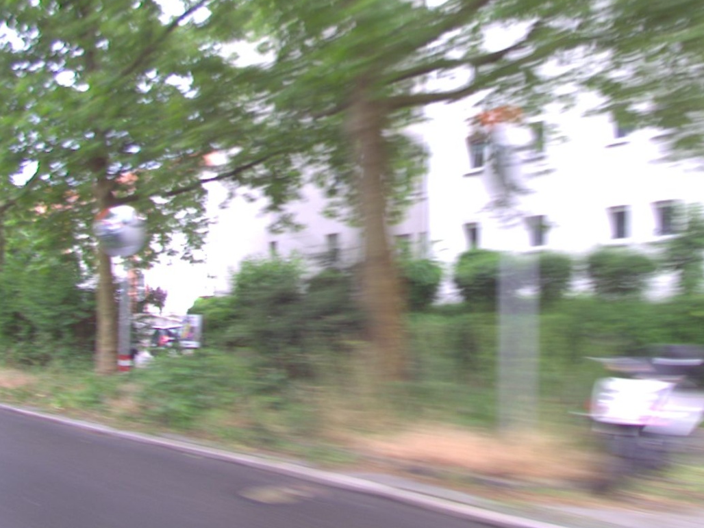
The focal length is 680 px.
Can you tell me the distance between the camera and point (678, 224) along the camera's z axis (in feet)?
53.3

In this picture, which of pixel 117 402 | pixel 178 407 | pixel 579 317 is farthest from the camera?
pixel 579 317

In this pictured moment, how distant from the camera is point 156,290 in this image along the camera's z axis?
16033 mm

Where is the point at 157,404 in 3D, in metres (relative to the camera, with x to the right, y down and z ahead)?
(-2.55, 1.81, 9.25)

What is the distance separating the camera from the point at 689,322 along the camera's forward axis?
1136 centimetres

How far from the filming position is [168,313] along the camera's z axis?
1689cm

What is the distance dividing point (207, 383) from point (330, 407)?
2205mm

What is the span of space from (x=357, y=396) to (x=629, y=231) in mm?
12315

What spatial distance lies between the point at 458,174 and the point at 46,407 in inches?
538

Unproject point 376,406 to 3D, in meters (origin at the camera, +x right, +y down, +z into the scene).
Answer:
(0.27, 1.54, 7.53)

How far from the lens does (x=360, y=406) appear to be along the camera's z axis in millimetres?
7534

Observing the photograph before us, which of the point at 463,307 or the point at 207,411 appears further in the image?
the point at 463,307

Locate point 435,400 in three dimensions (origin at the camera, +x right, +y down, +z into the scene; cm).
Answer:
(97, 154, 779)

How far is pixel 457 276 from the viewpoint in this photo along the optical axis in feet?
53.9

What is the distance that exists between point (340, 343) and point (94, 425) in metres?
3.87

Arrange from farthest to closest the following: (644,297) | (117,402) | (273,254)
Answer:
1. (273,254)
2. (644,297)
3. (117,402)

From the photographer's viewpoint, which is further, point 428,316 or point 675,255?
point 675,255

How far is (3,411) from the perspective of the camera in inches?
489

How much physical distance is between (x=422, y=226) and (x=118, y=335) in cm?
1188

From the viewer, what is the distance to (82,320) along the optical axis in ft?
51.8

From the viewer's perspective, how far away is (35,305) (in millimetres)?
16065

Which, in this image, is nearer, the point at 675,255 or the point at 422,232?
the point at 675,255

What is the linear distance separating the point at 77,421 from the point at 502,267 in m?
9.09
